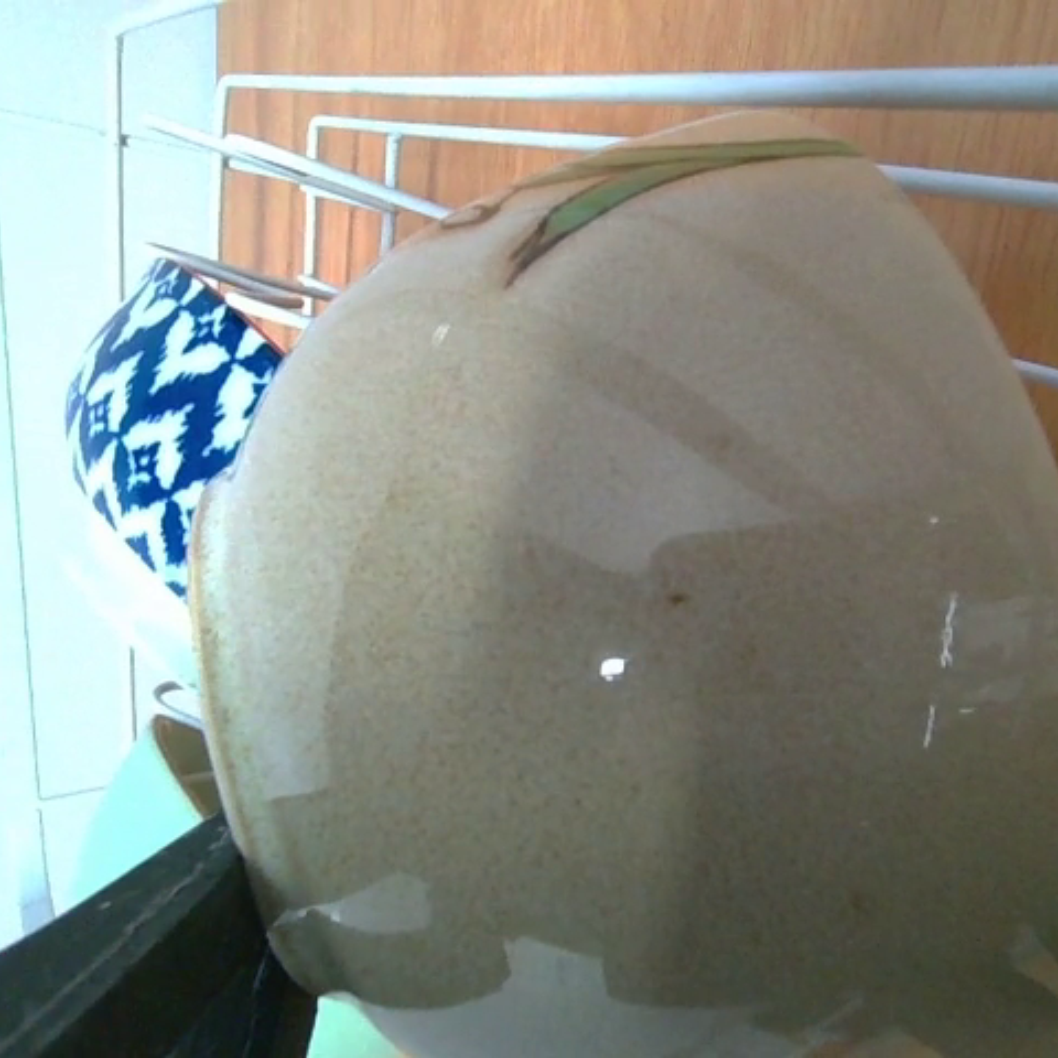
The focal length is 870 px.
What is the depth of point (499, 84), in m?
0.22
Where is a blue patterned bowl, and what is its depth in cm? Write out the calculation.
Position in the image: (170, 380)
Endpoints: (112, 527), (210, 288)
Span in the image = sqrt((210 - 112)**2 + (527 - 288)**2) = 258 px
Real span ~ 4.8 cm
Depth = focal length * real span / span in the image = 870 * 4.8 / 258 = 16.2 cm
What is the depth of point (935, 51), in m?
0.14
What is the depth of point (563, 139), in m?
0.21
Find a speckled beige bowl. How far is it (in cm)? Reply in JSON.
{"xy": [655, 673], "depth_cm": 6.6}
